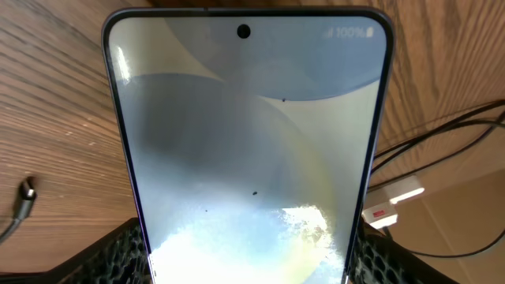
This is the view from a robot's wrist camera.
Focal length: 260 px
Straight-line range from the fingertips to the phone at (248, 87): 55 millimeters.
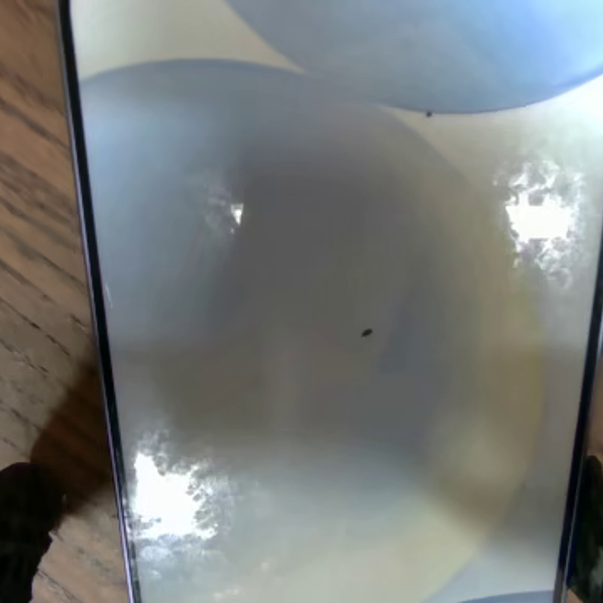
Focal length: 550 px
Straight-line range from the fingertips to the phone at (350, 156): 58 millimeters.
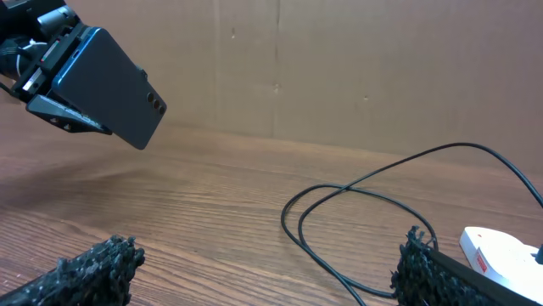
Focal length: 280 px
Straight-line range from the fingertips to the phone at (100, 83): 265 millimeters.
